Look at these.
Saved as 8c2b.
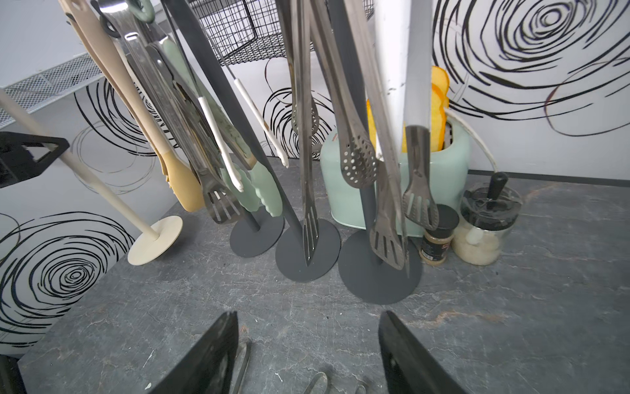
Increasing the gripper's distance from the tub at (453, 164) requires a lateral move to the left.
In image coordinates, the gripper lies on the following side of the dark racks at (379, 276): left.
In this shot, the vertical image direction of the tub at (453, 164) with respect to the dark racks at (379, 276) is up.
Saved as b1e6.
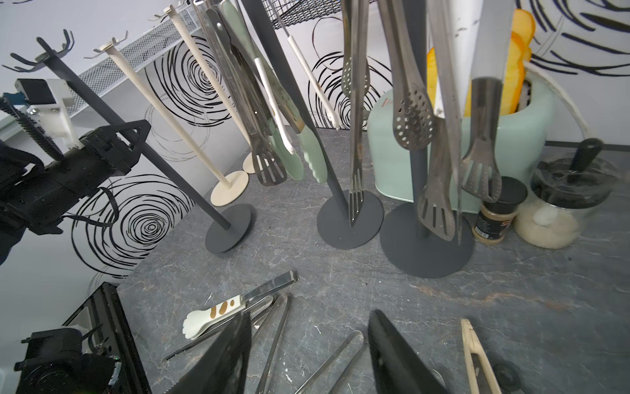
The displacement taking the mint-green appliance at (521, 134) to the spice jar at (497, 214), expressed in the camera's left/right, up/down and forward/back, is 0.004 meters left, 0.087 meters down and 0.028 meters forward.
